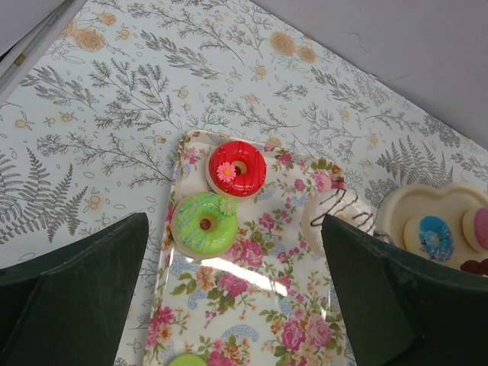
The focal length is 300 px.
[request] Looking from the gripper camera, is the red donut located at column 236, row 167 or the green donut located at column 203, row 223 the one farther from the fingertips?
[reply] red donut
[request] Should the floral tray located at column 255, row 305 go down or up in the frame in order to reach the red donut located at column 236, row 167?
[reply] up
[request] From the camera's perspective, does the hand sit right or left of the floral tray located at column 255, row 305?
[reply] left
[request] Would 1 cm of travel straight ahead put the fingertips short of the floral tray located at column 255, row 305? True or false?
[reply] true
